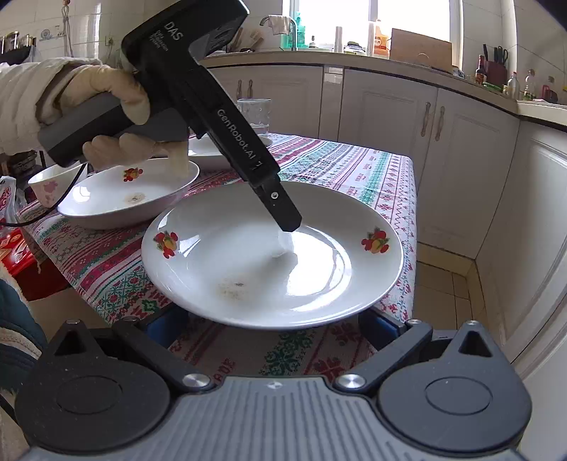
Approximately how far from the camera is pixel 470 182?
2.690 feet

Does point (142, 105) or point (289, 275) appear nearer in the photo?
point (142, 105)

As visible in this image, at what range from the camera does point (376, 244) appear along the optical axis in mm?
186

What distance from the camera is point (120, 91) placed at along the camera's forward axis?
118 mm

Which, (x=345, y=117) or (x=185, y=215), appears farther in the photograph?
(x=345, y=117)

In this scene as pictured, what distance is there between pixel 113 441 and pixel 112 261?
0.633 ft

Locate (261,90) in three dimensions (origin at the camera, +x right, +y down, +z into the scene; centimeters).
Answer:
(-6.2, -68.4, 102.9)

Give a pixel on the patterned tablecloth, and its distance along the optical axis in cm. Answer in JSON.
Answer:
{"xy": [357, 170], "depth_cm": 40.6}

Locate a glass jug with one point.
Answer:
[253,115]

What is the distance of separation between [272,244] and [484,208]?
1072 millimetres

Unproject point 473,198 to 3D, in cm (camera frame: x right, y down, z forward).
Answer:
(80.1, -18.8, 83.9)

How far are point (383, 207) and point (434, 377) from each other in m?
0.267

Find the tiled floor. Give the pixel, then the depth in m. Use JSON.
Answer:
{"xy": [447, 283], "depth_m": 0.948}

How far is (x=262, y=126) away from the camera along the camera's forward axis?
1.792 feet

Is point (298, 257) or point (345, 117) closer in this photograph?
point (298, 257)

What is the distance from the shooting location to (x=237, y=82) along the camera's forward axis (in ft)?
3.446

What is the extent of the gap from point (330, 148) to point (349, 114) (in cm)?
54.5

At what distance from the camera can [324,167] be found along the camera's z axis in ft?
1.351

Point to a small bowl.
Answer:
(49, 184)

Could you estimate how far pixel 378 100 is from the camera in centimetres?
85.3

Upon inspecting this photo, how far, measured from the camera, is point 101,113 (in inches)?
5.04
